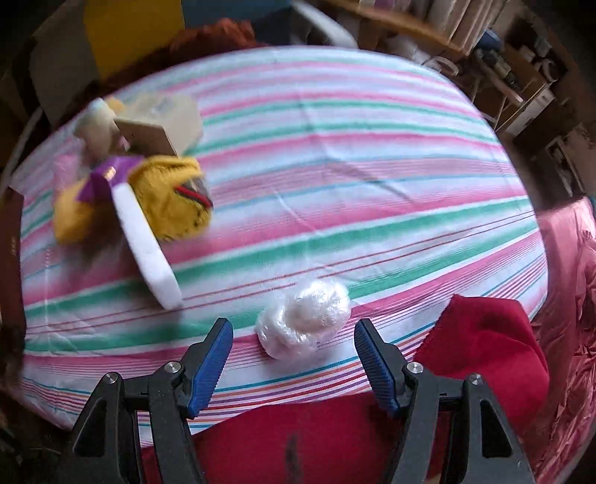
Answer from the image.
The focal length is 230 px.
Operator: Let me know how far beyond the point at <251, 268> the point at <324, 68> sits along the viewing direction.
Robot: roughly 0.079 metres
Operator: Determine the additional camera distance of the point at <232, 88> over the point at <433, 307>.
Robot: roughly 0.061 metres
Operator: In this photo, does the point at <376, 335> lie less than 0.06 metres from the point the shot was taken from?
Robot: no
